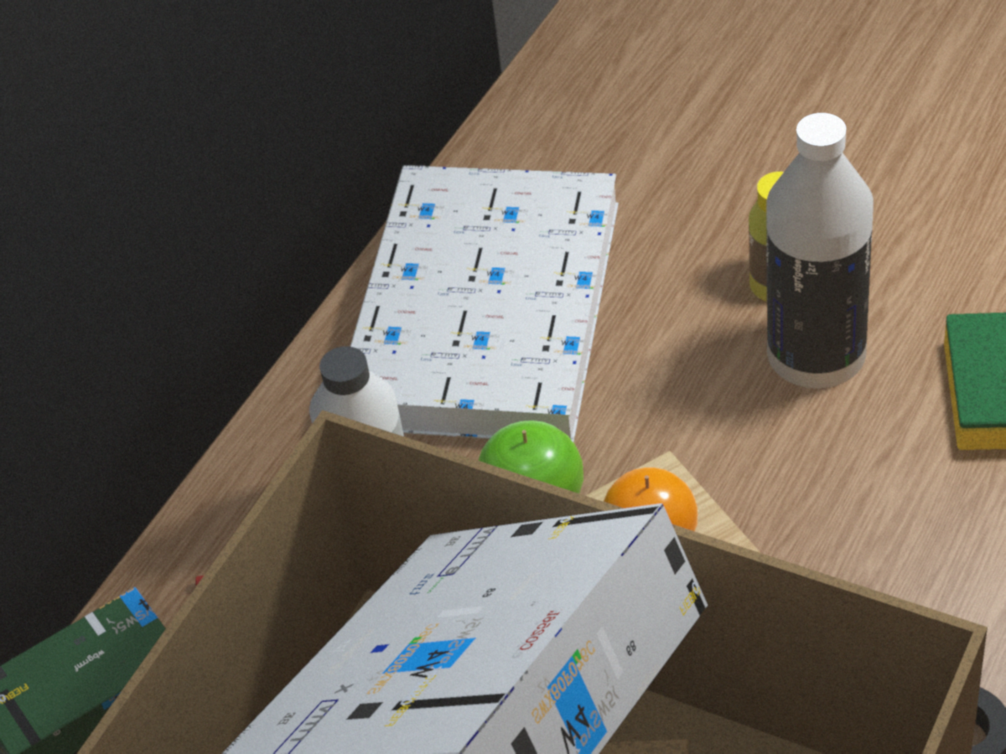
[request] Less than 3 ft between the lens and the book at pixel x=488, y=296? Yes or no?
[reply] no
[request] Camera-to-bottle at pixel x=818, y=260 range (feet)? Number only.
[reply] 4.3
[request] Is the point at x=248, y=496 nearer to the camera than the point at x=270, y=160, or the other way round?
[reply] point at x=248, y=496
